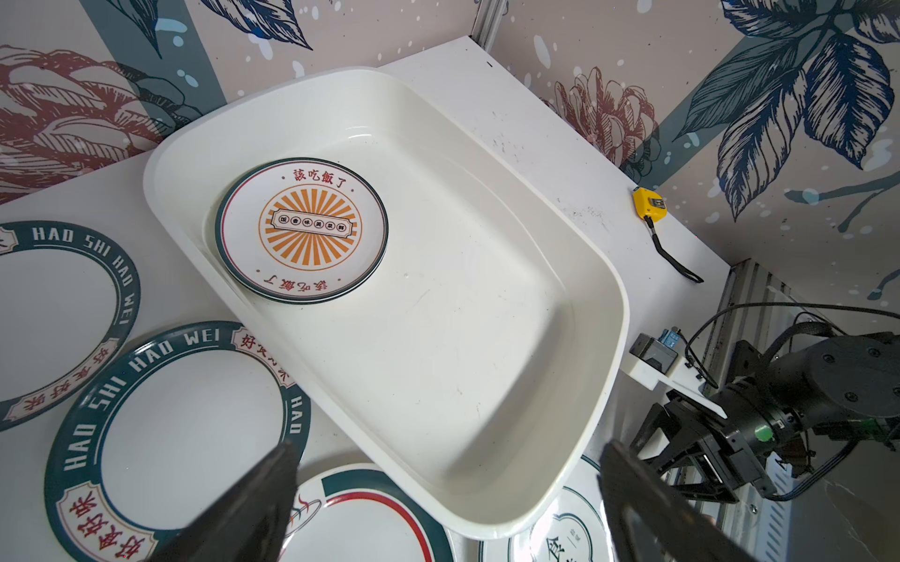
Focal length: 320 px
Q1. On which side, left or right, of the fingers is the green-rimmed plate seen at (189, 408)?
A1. left

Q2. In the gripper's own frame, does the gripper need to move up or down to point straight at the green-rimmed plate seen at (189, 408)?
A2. down

